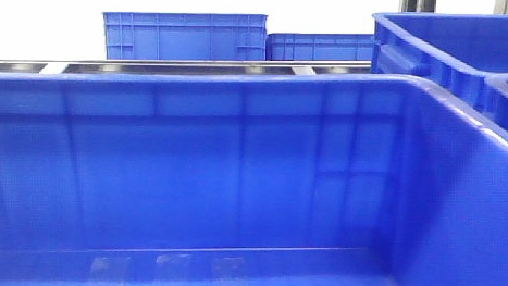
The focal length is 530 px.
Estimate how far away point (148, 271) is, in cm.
44.2
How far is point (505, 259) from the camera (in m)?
0.288
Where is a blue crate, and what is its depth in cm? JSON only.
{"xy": [136, 36], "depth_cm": 108.6}
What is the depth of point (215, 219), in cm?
45.2
